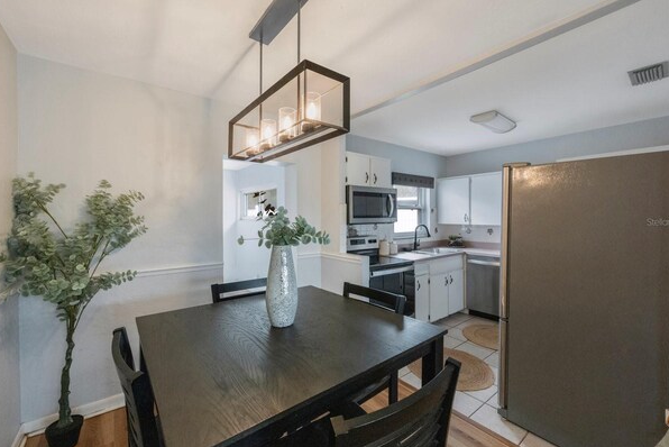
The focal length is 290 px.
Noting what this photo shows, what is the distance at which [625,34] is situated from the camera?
167 cm

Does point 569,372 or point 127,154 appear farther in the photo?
point 127,154

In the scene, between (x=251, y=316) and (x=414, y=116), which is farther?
(x=414, y=116)

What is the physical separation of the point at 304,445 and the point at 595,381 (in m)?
1.60

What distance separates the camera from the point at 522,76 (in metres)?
2.18

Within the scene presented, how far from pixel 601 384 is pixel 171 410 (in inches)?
80.9

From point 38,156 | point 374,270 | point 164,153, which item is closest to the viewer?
point 38,156

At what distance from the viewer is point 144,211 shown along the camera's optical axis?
2183 millimetres

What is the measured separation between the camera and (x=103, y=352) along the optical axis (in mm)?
2051

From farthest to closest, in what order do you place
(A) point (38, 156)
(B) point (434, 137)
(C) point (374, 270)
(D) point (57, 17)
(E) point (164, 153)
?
1. (B) point (434, 137)
2. (C) point (374, 270)
3. (E) point (164, 153)
4. (A) point (38, 156)
5. (D) point (57, 17)

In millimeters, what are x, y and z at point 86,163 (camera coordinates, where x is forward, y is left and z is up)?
(1981, 1716, 416)

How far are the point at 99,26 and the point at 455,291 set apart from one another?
414 centimetres

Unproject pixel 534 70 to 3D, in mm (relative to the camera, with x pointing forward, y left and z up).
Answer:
(2082, -1421, 1089)

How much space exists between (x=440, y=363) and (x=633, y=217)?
1212mm

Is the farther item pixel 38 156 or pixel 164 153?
pixel 164 153

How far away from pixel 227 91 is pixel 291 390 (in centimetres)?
227

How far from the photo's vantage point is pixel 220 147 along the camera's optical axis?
2.51 meters

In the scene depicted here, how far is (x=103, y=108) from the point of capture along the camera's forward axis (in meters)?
2.04

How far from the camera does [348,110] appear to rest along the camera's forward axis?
1314 millimetres

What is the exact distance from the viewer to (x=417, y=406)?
0.77 m

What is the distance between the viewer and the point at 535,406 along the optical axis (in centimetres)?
183

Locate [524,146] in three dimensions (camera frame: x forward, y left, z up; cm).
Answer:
(402, -260, 105)

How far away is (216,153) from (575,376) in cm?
292
